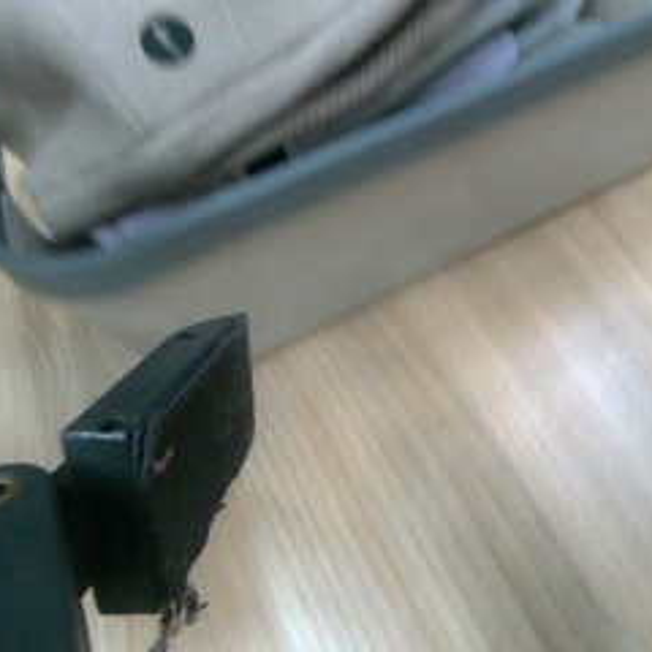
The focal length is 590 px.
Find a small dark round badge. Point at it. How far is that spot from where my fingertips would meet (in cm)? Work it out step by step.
Where the fingertips would meet: pixel (461, 371), depth ≈ 11.2 cm
Small dark round badge: pixel (164, 33), depth ≈ 16.6 cm
Forward = object depth − fingertip depth = 16.6 − 11.2 = 5.4 cm
Right of the fingertips ≈ -8.0 cm
Down from the fingertips ≈ -9.1 cm
Total distance = √(forward² + right² + down²) = √(5.4² + (-8.0)² + (-9.1)²) = 13.3 cm
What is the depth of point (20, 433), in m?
0.226
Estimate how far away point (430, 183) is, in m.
0.191
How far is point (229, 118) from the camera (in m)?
0.174
